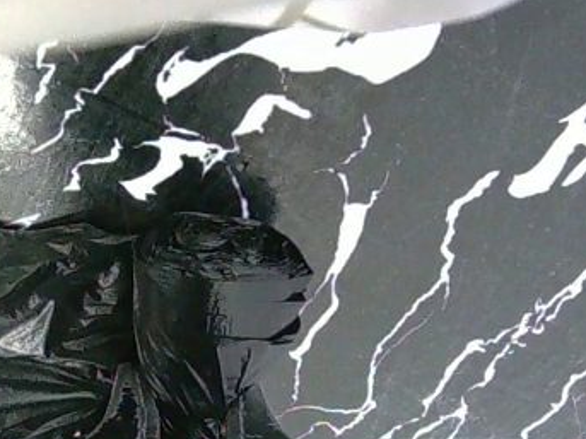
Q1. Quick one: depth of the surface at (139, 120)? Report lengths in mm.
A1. 118 mm

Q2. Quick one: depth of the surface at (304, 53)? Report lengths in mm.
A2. 119 mm

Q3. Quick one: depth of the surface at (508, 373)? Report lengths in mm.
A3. 170 mm

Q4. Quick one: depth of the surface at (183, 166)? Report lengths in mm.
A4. 124 mm

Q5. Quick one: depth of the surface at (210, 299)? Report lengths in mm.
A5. 111 mm

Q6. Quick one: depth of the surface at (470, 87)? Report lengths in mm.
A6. 130 mm

